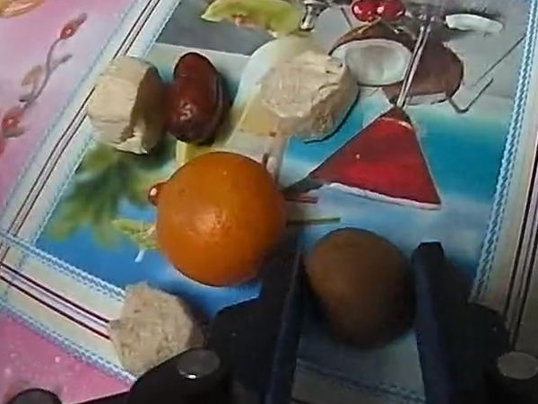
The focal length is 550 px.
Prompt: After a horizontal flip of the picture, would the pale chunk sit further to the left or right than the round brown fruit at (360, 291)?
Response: Right.

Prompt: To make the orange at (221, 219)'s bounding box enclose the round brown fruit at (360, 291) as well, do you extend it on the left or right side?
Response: Right.

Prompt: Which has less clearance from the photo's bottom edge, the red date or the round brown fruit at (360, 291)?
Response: The round brown fruit.

